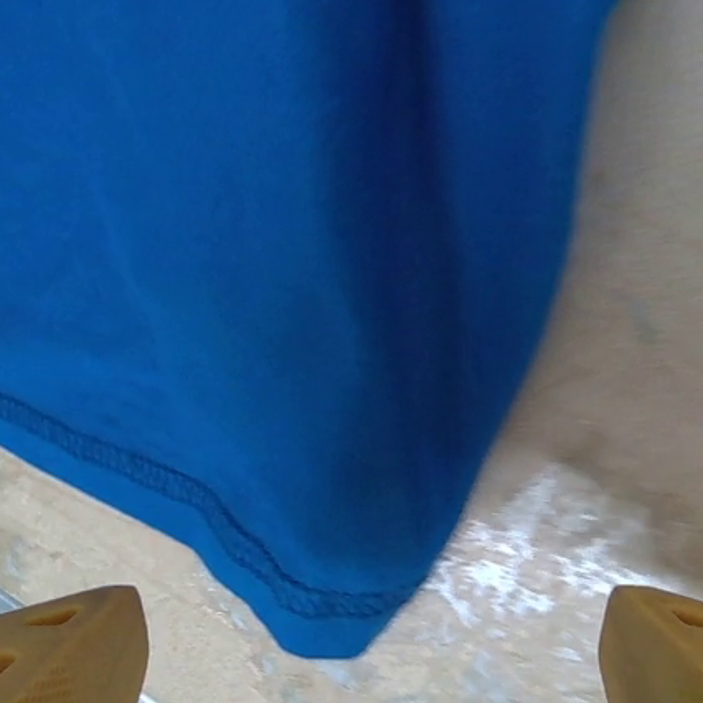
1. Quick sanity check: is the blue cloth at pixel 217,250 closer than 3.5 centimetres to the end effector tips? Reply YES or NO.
NO
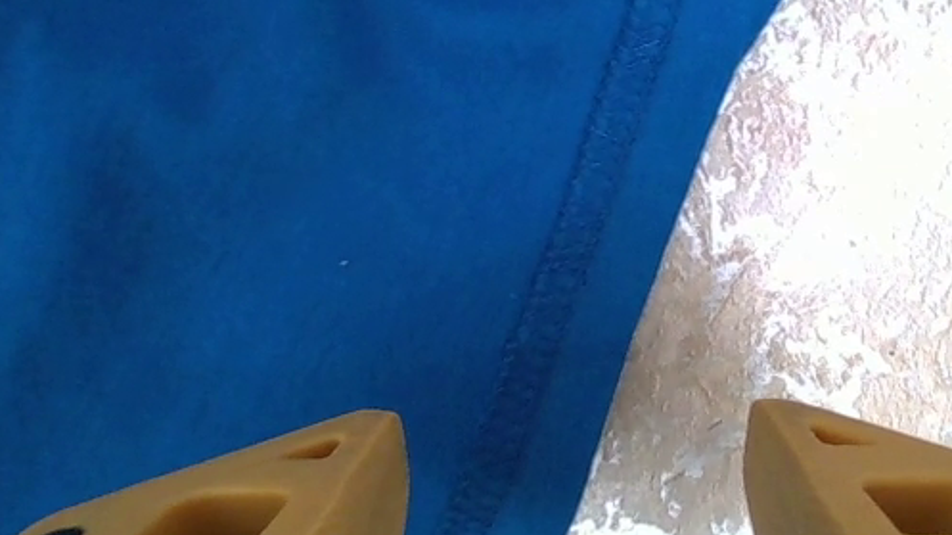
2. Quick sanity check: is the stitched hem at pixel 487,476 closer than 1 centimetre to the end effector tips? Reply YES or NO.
NO
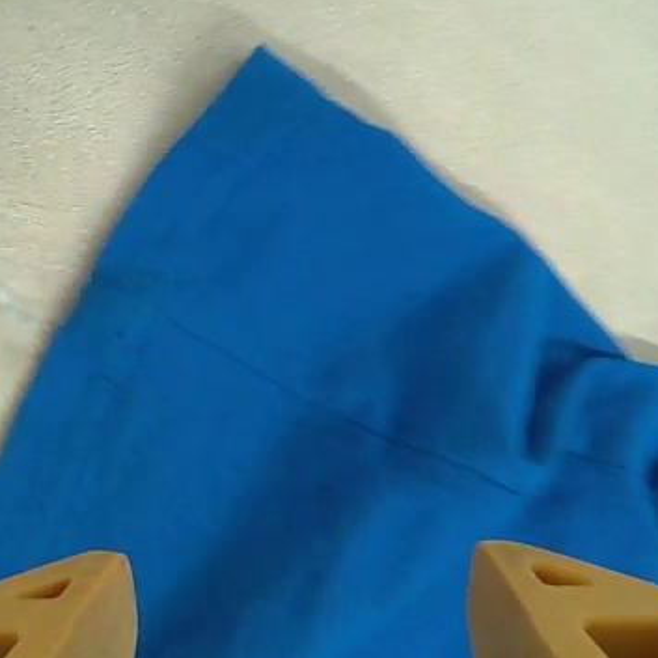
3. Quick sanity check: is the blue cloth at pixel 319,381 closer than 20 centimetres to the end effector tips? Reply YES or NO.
YES
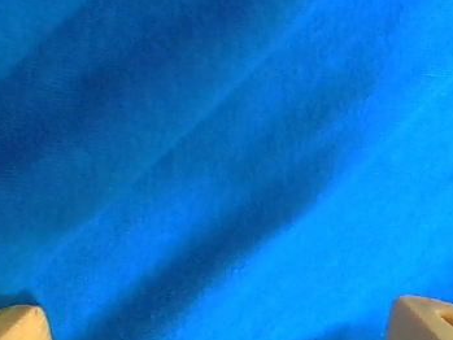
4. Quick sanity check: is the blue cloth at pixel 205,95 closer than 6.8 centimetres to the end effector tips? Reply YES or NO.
YES
